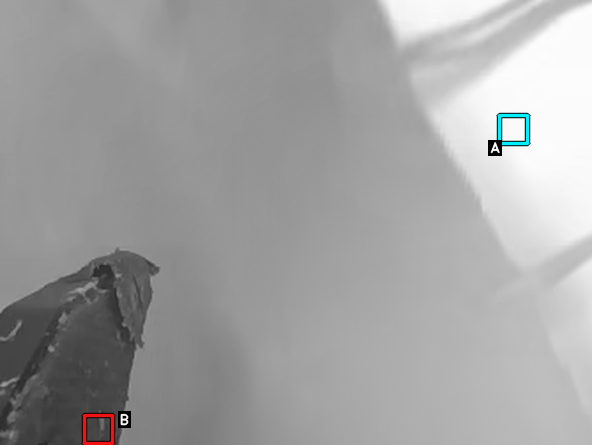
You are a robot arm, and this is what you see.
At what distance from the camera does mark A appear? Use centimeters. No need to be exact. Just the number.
18
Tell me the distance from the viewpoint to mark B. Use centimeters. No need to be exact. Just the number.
8
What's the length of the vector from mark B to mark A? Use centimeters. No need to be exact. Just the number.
13
